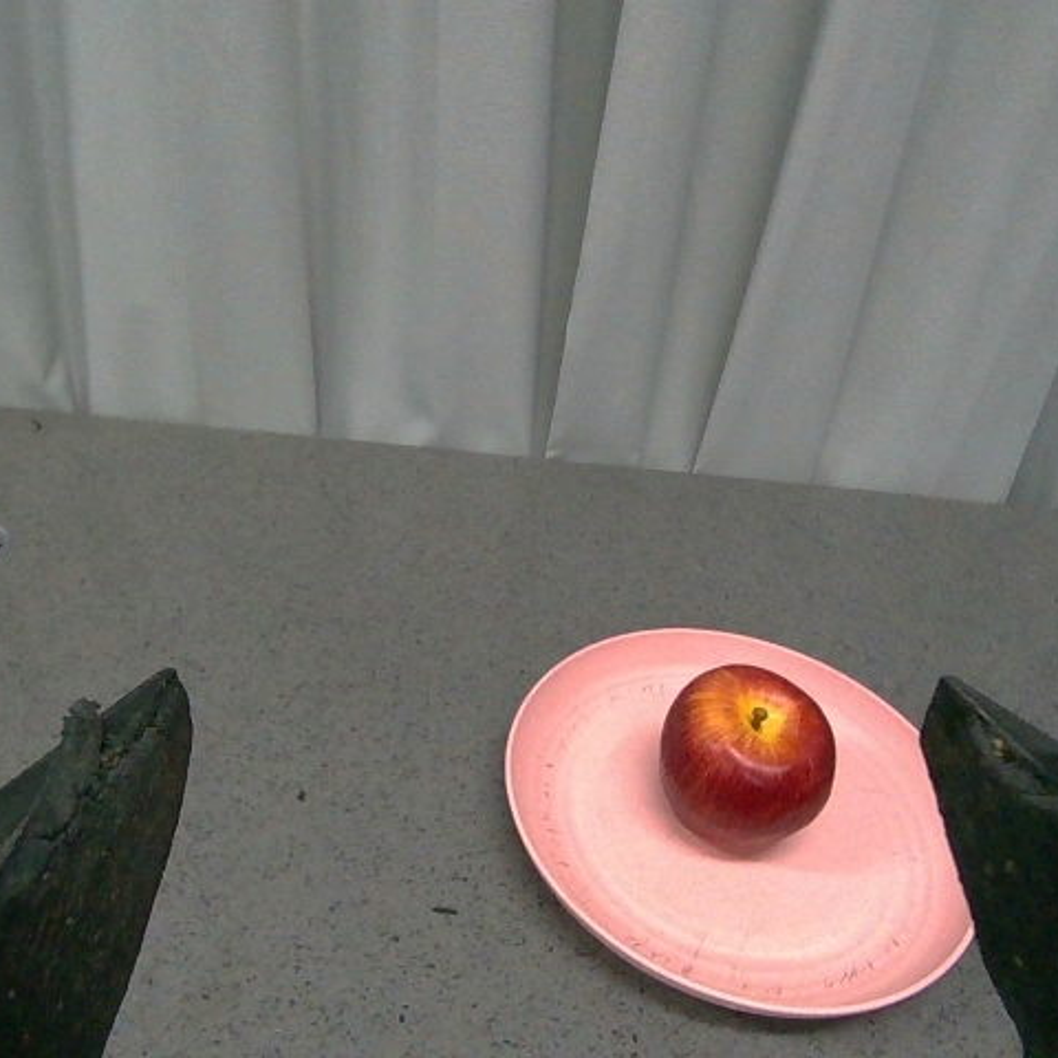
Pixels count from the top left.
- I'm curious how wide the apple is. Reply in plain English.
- A grasp on the apple requires a jaw opening of about 7.6 centimeters.
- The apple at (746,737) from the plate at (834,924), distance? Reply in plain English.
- The distance separating the apple at (746,737) and the plate at (834,924) is roughly 9.4 centimeters.
